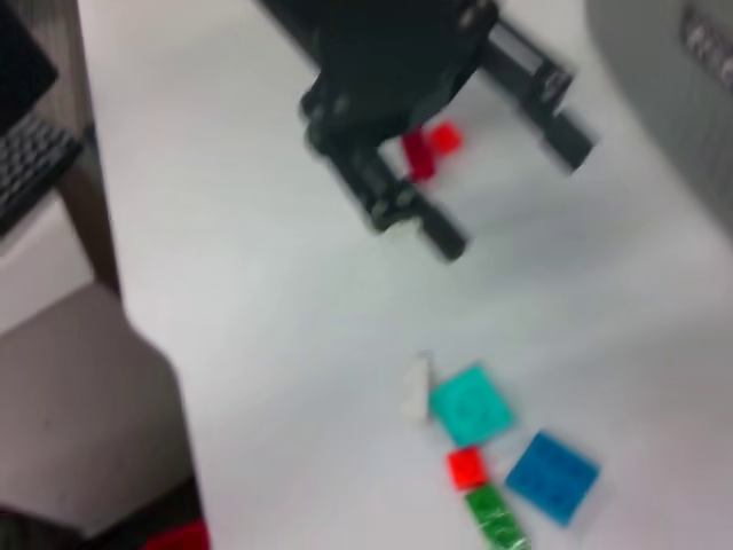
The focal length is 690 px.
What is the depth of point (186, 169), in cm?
47.1
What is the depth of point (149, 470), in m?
1.005
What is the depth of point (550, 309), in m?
0.362
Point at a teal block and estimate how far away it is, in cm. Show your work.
Pixel: (470, 406)
Endpoints: (449, 379), (489, 437)
Apparent size = √((489 - 449)² + (437 - 379)²) = 70 px
True size ≈ 3.5 cm
Distance from the camera = focal length × true size / apparent size = 690 × 3.5 / 70 = 34.5 cm
